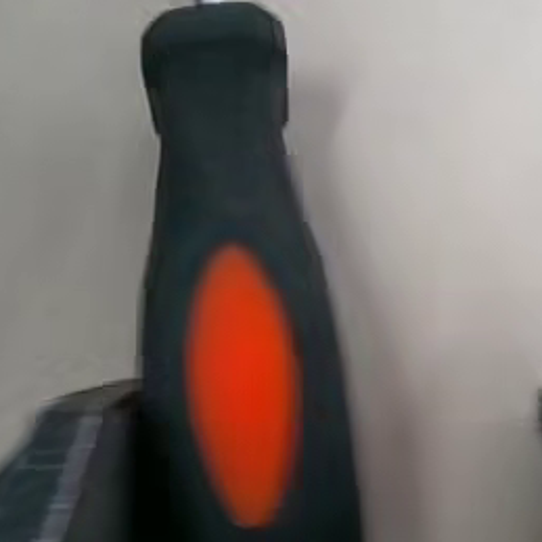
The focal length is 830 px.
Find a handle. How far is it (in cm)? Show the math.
Position in the image: (239, 379)
Endpoints: (142, 354), (335, 330)
Apparent size = √((335 − 142)² + (354 − 330)²) = 194 px
Physical size ≈ 2.3 cm
Depth = focal length × physical size ÷ apparent size = 830 × 2.3 ÷ 194 = 9.8 cm
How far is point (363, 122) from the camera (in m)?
0.126
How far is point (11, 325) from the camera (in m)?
0.115
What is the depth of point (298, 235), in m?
0.101
